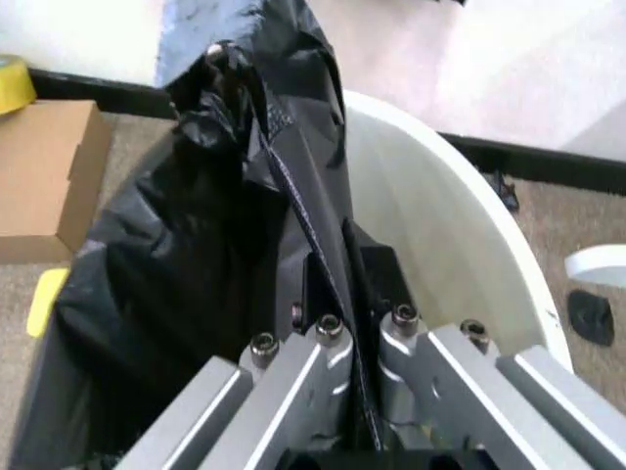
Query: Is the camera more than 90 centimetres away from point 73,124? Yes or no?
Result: no
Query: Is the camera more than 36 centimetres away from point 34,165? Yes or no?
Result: yes
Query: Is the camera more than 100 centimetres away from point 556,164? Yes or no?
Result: no
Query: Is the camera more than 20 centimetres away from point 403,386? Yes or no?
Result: no
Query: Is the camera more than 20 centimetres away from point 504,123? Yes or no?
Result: yes
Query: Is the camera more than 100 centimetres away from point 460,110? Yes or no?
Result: no
